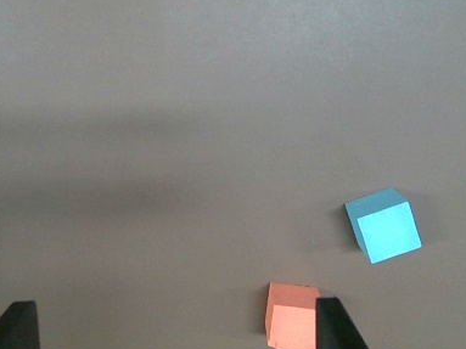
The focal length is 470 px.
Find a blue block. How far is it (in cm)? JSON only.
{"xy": [385, 226], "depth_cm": 54.0}
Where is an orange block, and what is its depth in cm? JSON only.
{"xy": [292, 317], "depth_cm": 56.2}
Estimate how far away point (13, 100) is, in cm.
57.9
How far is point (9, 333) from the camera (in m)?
0.126
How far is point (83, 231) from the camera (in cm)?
60.5
